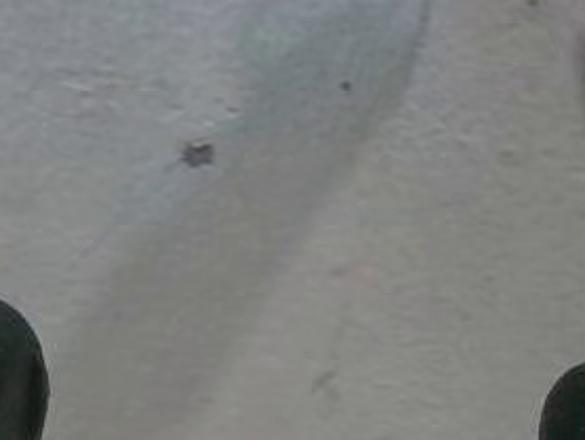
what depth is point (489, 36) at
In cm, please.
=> It's 23.0 cm away.
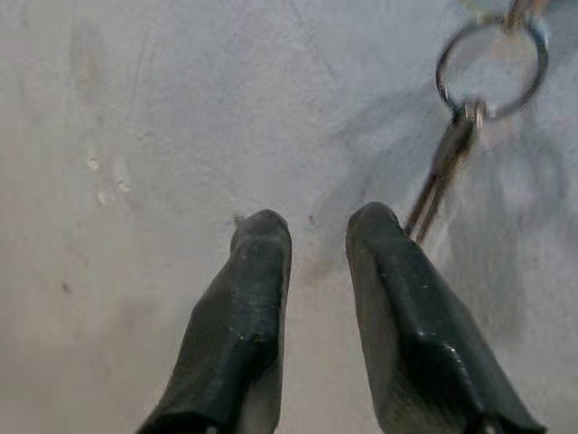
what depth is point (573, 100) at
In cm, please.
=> It's 10.3 cm away.
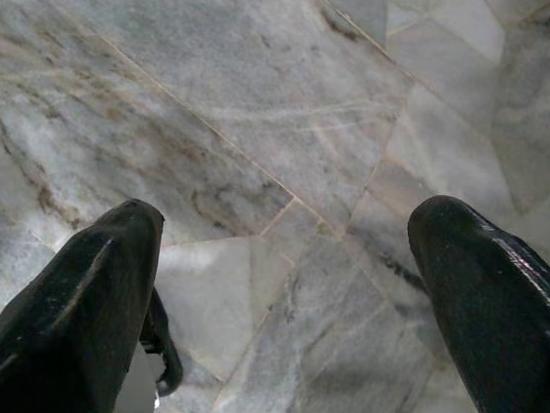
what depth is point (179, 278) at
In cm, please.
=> It's 62.4 cm away.
